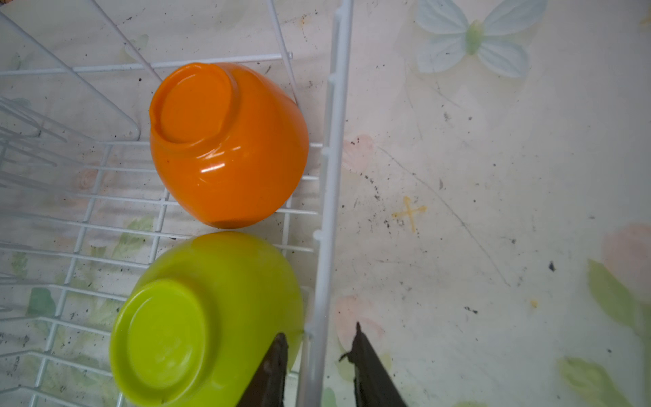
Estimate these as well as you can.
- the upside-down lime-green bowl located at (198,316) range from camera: 11 cm
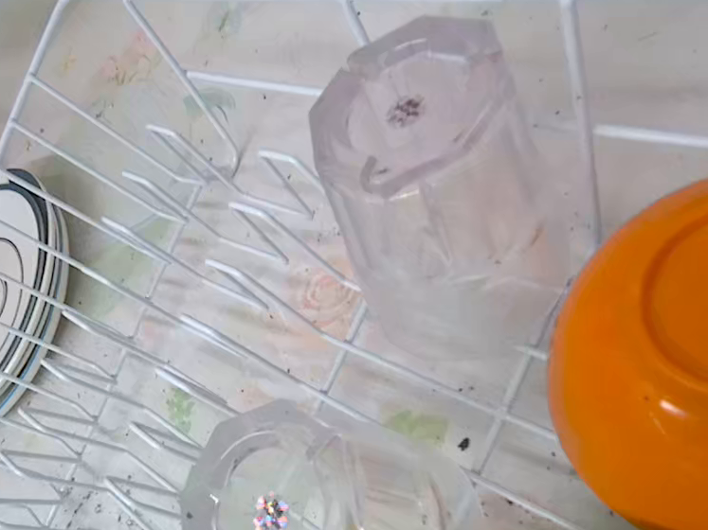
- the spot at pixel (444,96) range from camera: 22 cm
